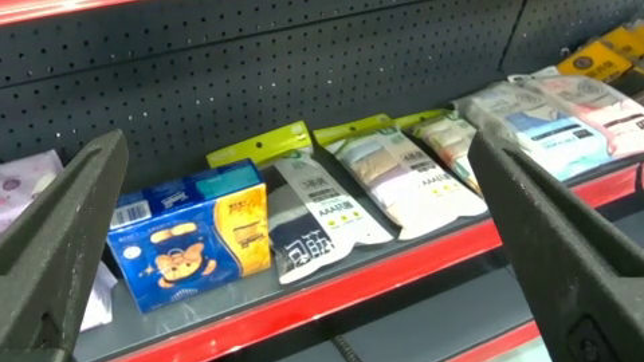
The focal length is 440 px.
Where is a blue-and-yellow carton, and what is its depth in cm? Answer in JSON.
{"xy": [185, 243], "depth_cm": 44.7}
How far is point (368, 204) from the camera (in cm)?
59.0
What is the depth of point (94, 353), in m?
0.476
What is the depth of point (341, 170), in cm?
63.5
